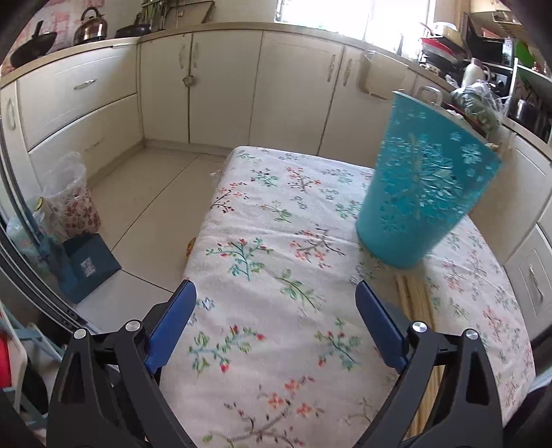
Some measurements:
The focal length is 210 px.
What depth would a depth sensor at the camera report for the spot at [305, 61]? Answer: The depth is 73.3 cm.
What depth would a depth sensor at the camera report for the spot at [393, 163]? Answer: The depth is 16.2 cm.
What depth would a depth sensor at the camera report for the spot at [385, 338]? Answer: The depth is 7.2 cm.
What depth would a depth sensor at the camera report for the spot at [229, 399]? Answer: The depth is 9.6 cm.
